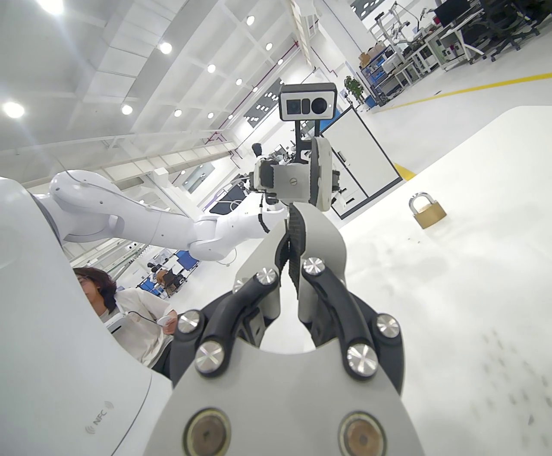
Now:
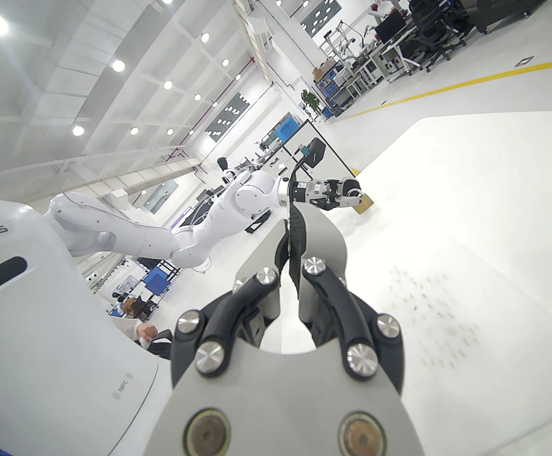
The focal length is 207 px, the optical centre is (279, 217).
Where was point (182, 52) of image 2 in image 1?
[226, 35]
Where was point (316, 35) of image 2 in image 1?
[367, 17]
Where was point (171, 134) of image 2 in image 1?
[211, 117]
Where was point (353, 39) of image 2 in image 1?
[408, 23]
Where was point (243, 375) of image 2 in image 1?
on the gripper
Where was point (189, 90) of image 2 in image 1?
[232, 75]
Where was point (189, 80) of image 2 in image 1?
[231, 64]
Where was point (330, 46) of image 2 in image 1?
[381, 30]
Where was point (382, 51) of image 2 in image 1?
[441, 35]
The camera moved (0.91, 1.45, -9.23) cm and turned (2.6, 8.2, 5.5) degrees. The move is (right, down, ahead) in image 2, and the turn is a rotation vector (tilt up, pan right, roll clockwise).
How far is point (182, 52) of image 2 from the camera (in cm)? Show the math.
In image 1: (226, 35)
Lens distortion: too large to triangulate
Estimated depth ~ 405.7 cm
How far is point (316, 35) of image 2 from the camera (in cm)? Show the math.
In image 1: (367, 17)
Lens distortion: too large to triangulate
Estimated depth ~ 590.0 cm
